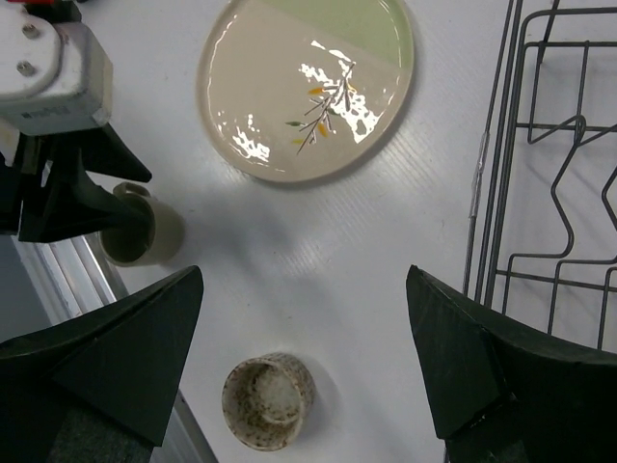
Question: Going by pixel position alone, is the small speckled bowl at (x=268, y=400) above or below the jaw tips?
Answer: Below

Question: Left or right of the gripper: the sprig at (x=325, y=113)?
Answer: Right

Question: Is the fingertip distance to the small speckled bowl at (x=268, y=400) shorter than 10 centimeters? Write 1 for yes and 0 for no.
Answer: 0

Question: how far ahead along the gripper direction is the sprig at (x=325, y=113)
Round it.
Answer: Around 21 centimeters

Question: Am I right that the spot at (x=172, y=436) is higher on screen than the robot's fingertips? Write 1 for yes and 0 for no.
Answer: 0

